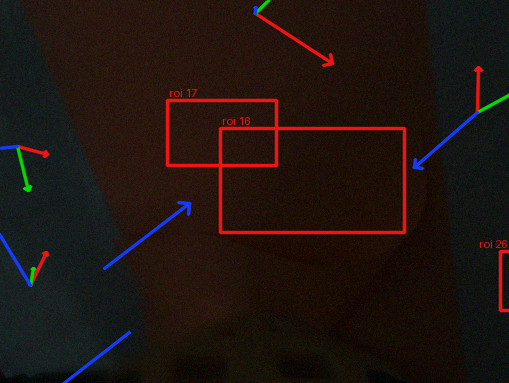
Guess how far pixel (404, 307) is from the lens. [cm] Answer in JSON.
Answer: {"answer_cm": 6.3}
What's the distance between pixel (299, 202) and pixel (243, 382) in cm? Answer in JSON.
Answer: {"answer_cm": 3.3}
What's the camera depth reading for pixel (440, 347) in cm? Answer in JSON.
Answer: {"answer_cm": 6.2}
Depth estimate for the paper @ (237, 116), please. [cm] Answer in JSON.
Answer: {"answer_cm": 7.1}
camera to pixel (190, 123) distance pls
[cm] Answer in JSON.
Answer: {"answer_cm": 8.0}
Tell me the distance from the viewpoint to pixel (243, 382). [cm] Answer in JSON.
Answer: {"answer_cm": 6.0}
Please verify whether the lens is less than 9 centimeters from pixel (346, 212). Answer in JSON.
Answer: {"answer": true}
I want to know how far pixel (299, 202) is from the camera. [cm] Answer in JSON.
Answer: {"answer_cm": 7.0}
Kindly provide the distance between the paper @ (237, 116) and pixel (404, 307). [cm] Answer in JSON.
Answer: {"answer_cm": 4.6}
